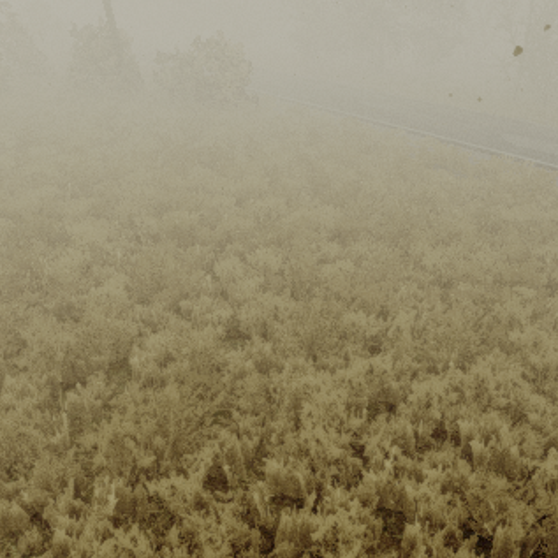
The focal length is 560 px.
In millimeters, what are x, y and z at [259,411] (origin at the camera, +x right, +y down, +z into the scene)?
(-166, 1399, 6055)

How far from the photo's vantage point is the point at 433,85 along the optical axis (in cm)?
3369

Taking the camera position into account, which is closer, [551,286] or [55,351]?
[55,351]

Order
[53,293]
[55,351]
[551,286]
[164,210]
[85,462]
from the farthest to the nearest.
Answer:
[164,210]
[551,286]
[53,293]
[55,351]
[85,462]

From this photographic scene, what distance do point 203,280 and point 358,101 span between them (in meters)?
19.8

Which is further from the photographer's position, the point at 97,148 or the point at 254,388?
the point at 97,148

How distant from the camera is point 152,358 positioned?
660 centimetres

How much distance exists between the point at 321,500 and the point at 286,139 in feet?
42.7

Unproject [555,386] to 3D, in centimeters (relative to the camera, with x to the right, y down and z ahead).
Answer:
(310, 121, 591)

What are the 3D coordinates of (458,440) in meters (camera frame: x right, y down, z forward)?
(1.88, 1.68, 5.62)

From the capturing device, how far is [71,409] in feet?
20.0

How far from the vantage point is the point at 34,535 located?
460 cm

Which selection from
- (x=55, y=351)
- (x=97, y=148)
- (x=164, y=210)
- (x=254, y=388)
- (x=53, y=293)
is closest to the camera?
(x=254, y=388)

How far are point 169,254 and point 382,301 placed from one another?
10.5 feet

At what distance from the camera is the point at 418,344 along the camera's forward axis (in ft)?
21.8

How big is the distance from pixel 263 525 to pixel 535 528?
2.27 m

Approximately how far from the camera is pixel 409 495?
180 inches

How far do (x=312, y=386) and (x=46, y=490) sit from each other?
253 centimetres

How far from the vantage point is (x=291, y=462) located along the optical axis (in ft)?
16.1

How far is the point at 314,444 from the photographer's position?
4.86 m

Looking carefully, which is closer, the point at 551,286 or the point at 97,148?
the point at 551,286

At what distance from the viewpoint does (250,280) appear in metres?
8.16
